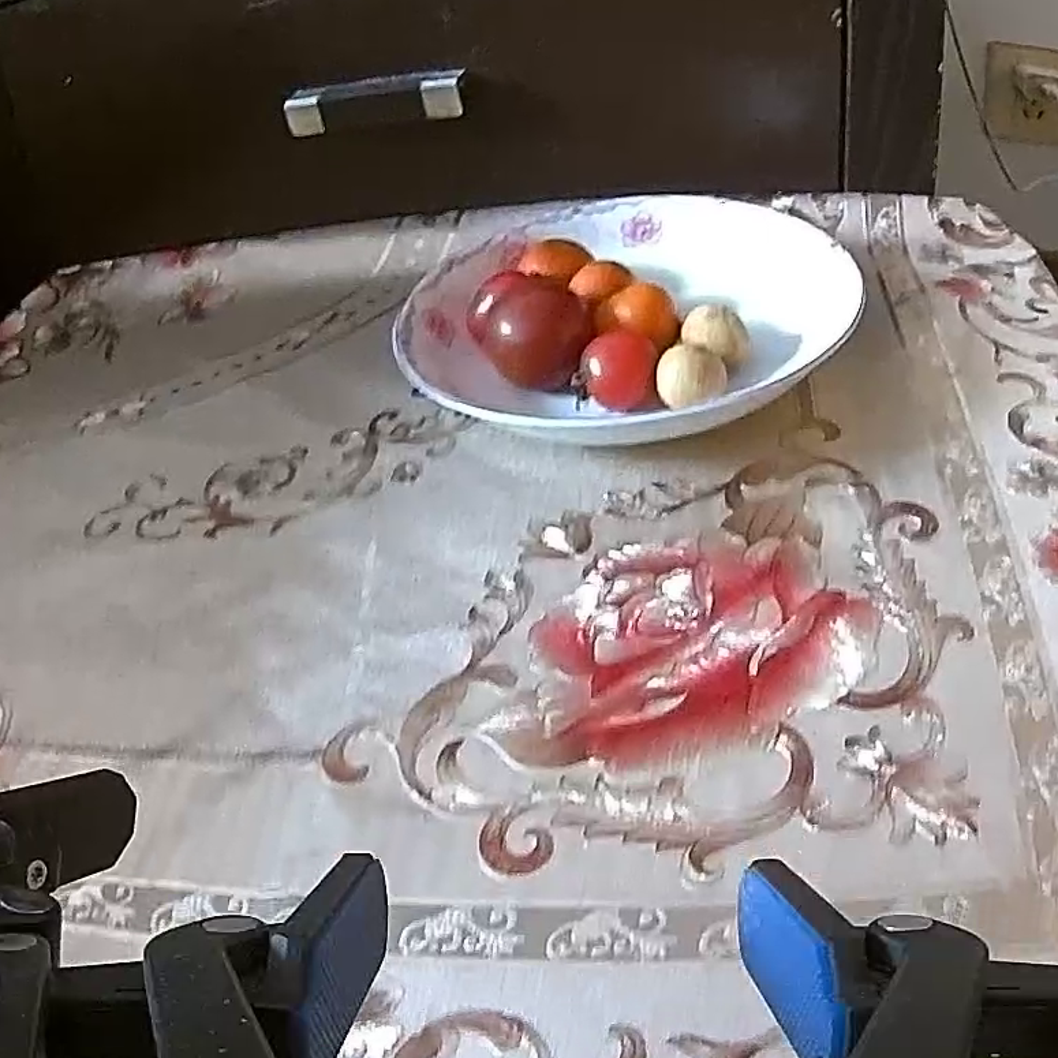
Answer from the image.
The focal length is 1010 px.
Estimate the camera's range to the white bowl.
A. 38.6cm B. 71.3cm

A. 38.6cm

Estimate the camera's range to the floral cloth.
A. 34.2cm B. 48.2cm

A. 34.2cm

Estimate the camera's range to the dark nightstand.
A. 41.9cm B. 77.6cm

A. 41.9cm

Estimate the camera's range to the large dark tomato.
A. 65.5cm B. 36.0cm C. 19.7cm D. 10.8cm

B. 36.0cm

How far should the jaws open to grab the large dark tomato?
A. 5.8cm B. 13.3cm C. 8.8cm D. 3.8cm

D. 3.8cm

